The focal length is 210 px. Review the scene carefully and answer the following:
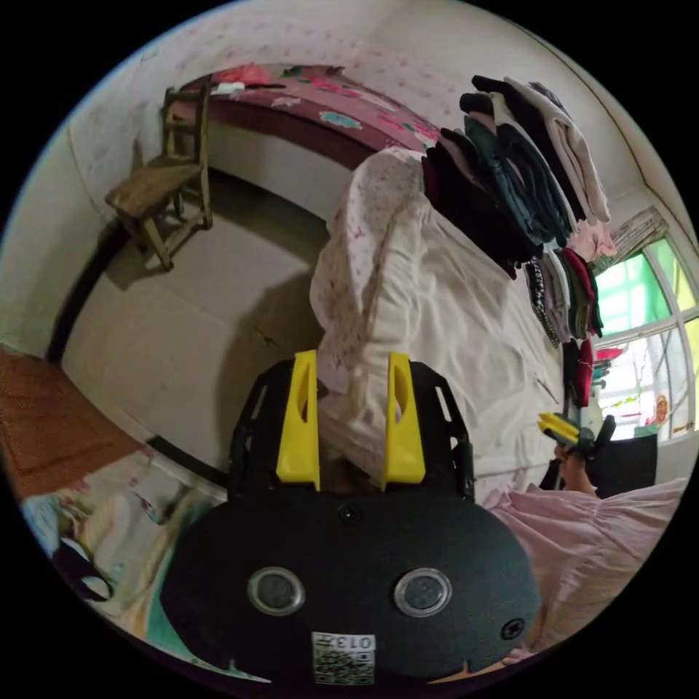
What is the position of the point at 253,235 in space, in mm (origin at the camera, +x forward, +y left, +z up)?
(1073, 629, 753)

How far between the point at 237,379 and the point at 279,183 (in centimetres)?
111.8

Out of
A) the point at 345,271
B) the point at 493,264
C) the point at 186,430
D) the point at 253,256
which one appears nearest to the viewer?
the point at 345,271

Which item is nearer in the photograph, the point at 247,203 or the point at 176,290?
the point at 176,290

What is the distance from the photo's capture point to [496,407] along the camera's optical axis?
37.9cm

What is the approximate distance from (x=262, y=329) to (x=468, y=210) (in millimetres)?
1043

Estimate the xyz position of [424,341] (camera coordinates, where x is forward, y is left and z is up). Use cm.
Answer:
(32.5, -11.8, 2.2)

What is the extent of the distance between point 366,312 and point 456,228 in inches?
14.58

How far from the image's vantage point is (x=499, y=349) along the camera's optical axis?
43.9cm

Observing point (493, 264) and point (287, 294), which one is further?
point (287, 294)

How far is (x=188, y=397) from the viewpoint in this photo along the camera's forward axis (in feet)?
2.752

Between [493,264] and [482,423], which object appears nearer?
[482,423]

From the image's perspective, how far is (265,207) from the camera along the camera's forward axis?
111.7 centimetres

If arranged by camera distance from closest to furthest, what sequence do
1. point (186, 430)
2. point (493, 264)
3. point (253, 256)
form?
point (493, 264) → point (186, 430) → point (253, 256)

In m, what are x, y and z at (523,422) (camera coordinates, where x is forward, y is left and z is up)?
(0.464, -0.505, -0.199)

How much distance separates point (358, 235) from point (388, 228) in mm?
80

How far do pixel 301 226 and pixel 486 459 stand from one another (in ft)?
5.016

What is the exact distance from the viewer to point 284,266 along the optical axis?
1.134 metres

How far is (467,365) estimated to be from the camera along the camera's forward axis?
0.365 metres

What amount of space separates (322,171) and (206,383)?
47.71 inches

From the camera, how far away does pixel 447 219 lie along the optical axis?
0.415 m

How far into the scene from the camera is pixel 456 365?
0.351 meters

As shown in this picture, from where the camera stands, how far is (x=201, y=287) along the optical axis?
0.923 metres
